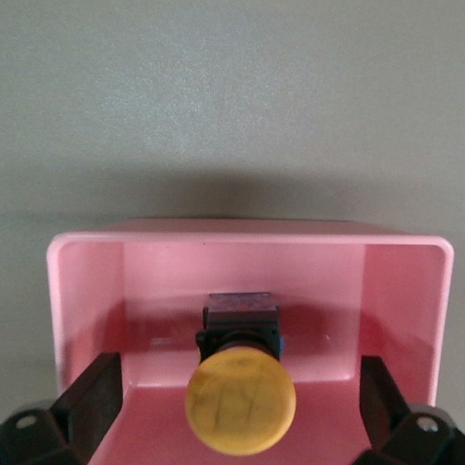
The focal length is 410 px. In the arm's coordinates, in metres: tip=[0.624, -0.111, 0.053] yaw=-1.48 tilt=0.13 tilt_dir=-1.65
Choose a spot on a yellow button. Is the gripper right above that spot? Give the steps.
Yellow button: pixel (241, 397)
Where the gripper would land: (244, 365)
Error right in the image ≈ -0.003 m
Error up in the image ≈ 0.002 m
Image right, in the arm's axes = (cos(yaw), sin(yaw)) = (cos(-1.48), sin(-1.48)) = (0.091, -0.996)
Image up, in the arm's axes = (-sin(yaw), cos(yaw)) = (0.996, 0.091)
Move = error right · image right + error up · image up = -0.003 · (0.091, -0.996) + 0.002 · (0.996, 0.091) = (0.002, 0.003) m
New position = tip + move = (0.624, -0.111) + (0.002, 0.003) = (0.626, -0.108) m
Length of the move = √(0.002² + 0.003²) = 0.004 m
Lined up (within 0.02 m)? 0.004 < 0.02, so yes
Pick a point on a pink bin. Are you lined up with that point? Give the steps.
Pink bin: pixel (358, 289)
Where the gripper would land: (244, 365)
Error right in the image ≈ 0.067 m
Error up in the image ≈ 0.011 m
Image right, in the arm's axes = (cos(yaw), sin(yaw)) = (cos(-1.48), sin(-1.48)) = (0.091, -0.996)
Image up, in the arm's axes = (-sin(yaw), cos(yaw)) = (0.996, 0.091)
Move = error right · image right + error up · image up = 0.067 · (0.091, -0.996) + 0.011 · (0.996, 0.091) = (0.017, -0.066) m
New position = tip + move = (0.624, -0.111) + (0.017, -0.066) = (0.641, -0.177) m
Length of the move = √(0.017² + (-0.066)²) = 0.068 m
Lined up (within 0.02 m)? 0.068 ≥ 0.02, so no
